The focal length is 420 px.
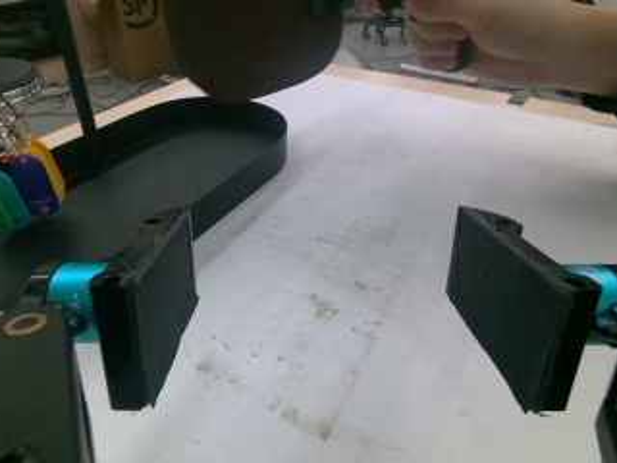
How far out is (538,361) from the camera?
79 mm

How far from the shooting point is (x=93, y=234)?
295 mm

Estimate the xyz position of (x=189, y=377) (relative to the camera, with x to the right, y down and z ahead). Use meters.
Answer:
(-0.060, 0.074, 0.209)

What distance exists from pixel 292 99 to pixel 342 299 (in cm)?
34.4

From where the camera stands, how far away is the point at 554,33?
30.1cm

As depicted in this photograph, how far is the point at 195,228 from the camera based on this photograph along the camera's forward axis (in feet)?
0.953

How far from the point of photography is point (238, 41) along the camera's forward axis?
251 mm

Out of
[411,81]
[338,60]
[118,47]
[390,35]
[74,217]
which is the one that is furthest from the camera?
[390,35]

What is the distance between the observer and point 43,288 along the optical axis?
0.078 meters

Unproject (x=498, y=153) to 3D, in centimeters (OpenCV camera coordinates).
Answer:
(18.6, -7.7, 42.1)

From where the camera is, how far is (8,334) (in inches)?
2.41

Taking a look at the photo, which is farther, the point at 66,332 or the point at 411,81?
the point at 411,81

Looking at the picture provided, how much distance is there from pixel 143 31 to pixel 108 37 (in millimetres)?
250

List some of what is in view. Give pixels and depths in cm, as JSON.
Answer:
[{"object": "tags", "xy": [10, 190], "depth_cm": 26.3}]

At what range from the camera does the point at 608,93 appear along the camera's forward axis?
332 mm

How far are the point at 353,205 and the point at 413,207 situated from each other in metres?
0.048

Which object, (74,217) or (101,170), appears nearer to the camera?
(74,217)

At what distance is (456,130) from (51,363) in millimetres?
470
